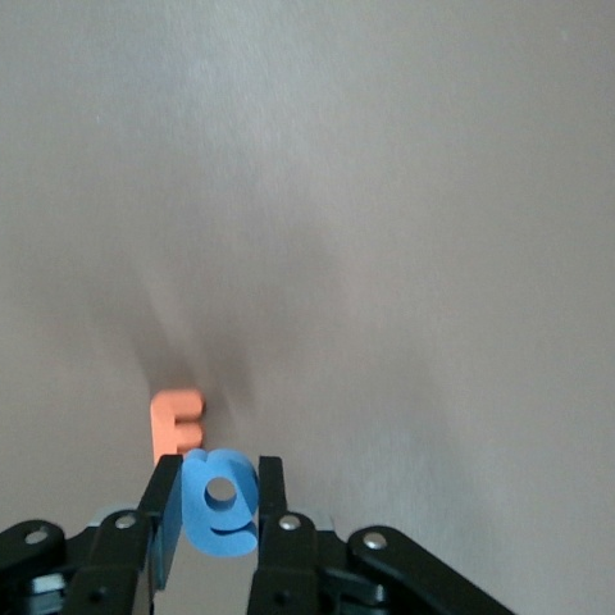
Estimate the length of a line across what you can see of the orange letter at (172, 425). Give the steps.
Actual span ≈ 2.0 cm
Edge pixels: (152, 427), (202, 424)
Apparent span = sqrt((202 - 152)^2 + (427 - 424)^2) = 50 px
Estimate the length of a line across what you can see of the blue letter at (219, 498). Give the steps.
Actual span ≈ 3.1 cm
Edge pixels: (219, 449), (219, 556)
Apparent span = 556 - 449 = 107 px
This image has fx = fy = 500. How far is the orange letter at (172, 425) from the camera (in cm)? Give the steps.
Depth = focal length * actual span / apparent span = 500 * 2.0 / 50 = 20.0 cm
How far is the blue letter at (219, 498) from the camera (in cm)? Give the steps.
Depth = focal length * actual span / apparent span = 500 * 3.1 / 107 = 14.5 cm
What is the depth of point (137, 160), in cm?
18.9
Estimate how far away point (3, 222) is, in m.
0.20
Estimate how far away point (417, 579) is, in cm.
9.7
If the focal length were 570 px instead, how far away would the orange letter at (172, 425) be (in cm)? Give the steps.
Depth = focal length * actual span / apparent span = 570 * 2.0 / 50 = 22.8 cm
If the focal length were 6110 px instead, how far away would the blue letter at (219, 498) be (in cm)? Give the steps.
Depth = focal length * actual span / apparent span = 6110 * 3.1 / 107 = 177.0 cm
